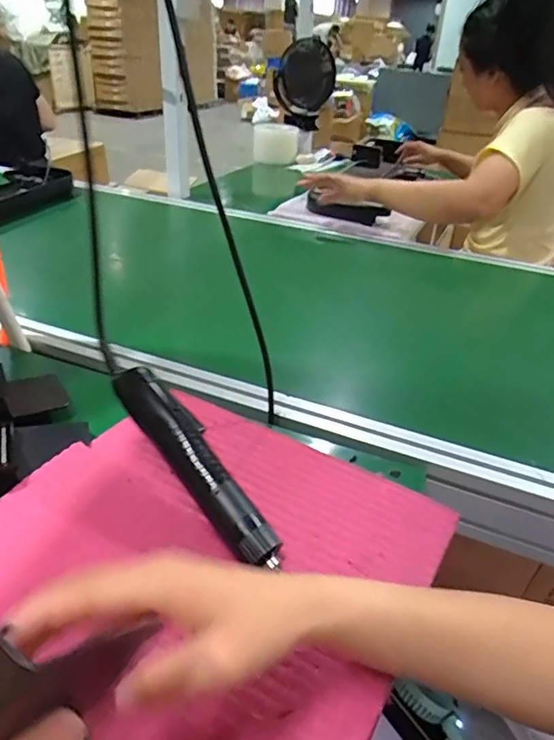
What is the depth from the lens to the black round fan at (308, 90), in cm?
172.0
